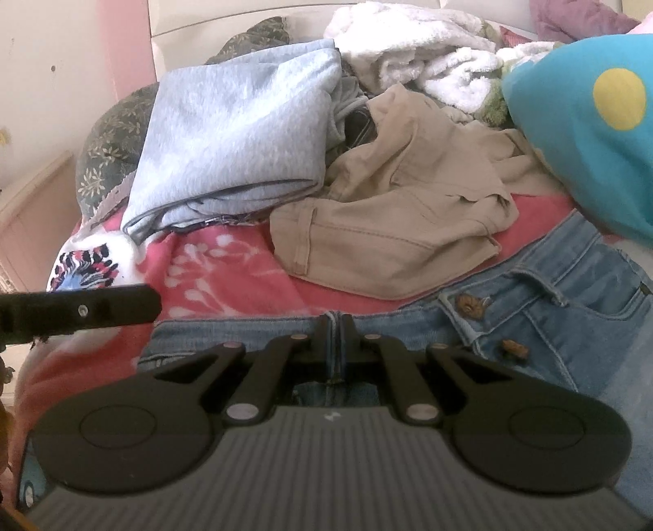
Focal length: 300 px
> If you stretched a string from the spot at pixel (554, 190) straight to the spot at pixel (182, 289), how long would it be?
36.3 cm
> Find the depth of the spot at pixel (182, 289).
19.7 cm
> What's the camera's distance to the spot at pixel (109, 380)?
13.3 cm
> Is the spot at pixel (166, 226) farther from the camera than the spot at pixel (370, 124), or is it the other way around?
The spot at pixel (166, 226)
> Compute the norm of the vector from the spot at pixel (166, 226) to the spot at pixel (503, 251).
28.7 cm
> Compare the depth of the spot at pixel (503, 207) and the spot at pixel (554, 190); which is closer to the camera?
The spot at pixel (503, 207)
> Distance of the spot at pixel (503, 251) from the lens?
20.5 cm
